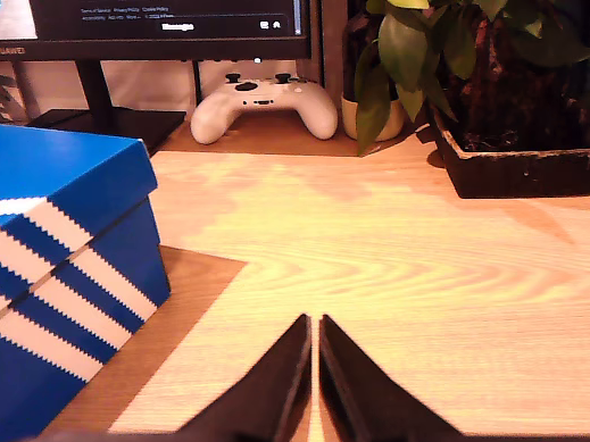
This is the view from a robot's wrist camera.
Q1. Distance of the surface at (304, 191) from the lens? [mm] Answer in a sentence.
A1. The depth of the surface at (304, 191) is 466 mm.

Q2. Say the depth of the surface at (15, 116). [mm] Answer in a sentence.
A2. The z-distance from the camera to the surface at (15, 116) is 674 mm.

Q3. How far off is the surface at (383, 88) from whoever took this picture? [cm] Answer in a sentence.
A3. The camera sees the surface at (383, 88) at a depth of 49.1 cm.

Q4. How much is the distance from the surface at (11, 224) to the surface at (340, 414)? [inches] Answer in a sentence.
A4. A string stretched from the surface at (11, 224) to the surface at (340, 414) would measure 7.4 in.

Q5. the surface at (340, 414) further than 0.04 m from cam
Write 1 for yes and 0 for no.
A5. 1

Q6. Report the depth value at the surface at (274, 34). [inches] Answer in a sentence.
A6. Seen from the camera, the surface at (274, 34) lies at a depth of 16.5 in.

